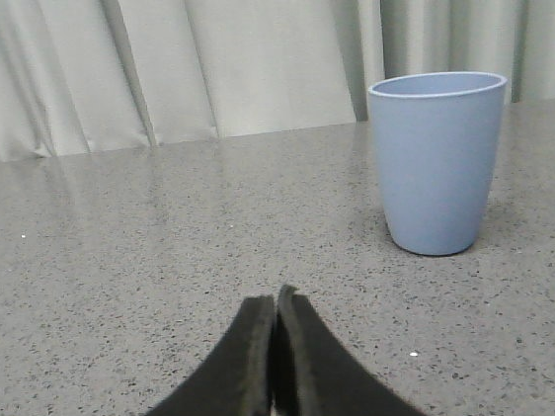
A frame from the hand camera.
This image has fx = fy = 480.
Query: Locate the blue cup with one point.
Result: (436, 163)
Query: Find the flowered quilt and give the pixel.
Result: flowered quilt not found
